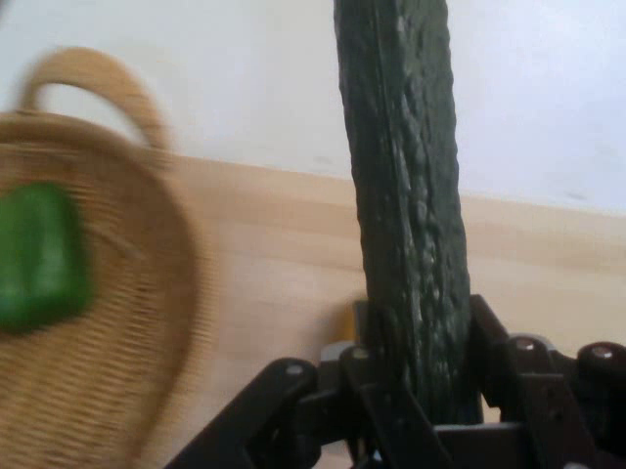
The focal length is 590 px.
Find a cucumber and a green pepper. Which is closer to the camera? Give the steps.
Cucumber: at (406, 205), depth ≈ 15.0 cm
Green pepper: at (38, 256), depth ≈ 34.3 cm
Depths: 15.0 < 34.3
Closer to the camera: cucumber
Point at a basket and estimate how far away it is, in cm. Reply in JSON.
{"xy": [89, 323], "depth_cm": 36.3}
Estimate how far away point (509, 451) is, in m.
0.11
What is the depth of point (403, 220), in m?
0.15
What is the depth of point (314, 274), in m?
0.40
